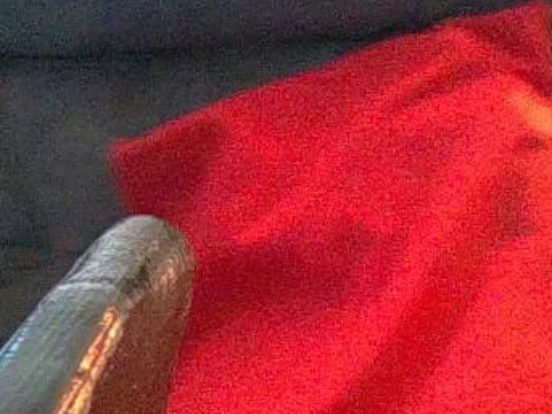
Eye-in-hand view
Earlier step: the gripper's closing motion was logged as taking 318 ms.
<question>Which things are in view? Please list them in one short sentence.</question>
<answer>In view are a red cloth, a dark surface and a gripper finger.</answer>
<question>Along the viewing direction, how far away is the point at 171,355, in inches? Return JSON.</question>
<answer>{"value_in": 3.5}</answer>
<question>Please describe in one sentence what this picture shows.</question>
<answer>A red fabric item lies on a dark surface, with a rounded, shiny gripper finger visible in the foreground.</answer>
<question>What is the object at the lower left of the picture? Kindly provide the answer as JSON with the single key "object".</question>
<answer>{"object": "rounded, shiny gripper finger"}</answer>
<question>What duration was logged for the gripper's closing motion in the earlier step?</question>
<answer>318 ms</answer>
